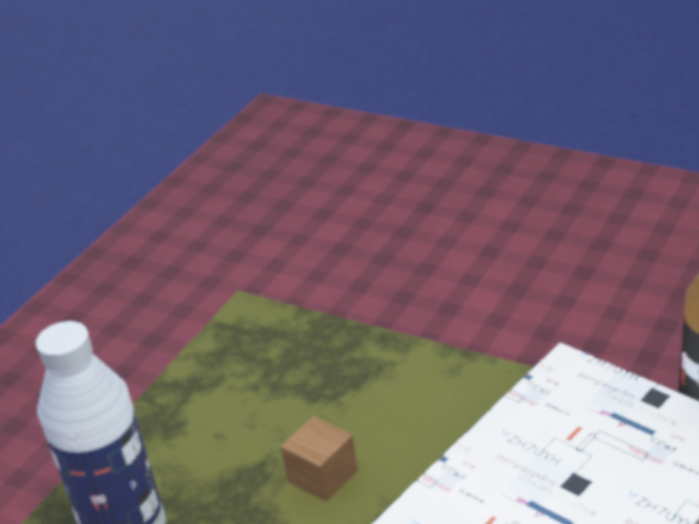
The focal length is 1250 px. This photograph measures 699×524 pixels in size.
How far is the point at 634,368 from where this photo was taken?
0.906 meters

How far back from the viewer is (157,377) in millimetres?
956

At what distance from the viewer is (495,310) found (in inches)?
38.45

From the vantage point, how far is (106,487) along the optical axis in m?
0.774

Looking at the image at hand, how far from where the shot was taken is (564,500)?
769 mm

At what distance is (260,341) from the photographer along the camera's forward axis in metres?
0.977

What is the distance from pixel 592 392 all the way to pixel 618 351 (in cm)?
8.8

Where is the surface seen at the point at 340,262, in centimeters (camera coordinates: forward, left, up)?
(105.2, 0.7, 0.0)

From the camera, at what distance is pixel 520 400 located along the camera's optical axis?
84.6 centimetres

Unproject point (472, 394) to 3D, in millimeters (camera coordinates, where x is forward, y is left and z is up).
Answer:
(902, -90, -96)

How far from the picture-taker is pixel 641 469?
0.783m

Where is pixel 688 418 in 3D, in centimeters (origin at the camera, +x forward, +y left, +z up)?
(81.4, -22.4, -10.3)

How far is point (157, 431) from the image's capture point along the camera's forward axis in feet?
2.975
